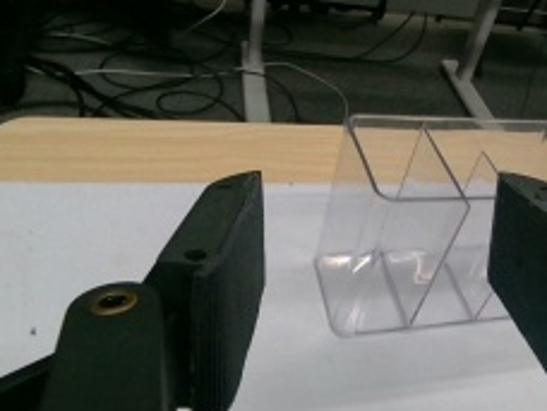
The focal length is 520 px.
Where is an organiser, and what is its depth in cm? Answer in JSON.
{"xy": [404, 246], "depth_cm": 25.4}
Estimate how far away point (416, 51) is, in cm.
200.8
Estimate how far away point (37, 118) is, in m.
0.391
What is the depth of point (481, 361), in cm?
28.7
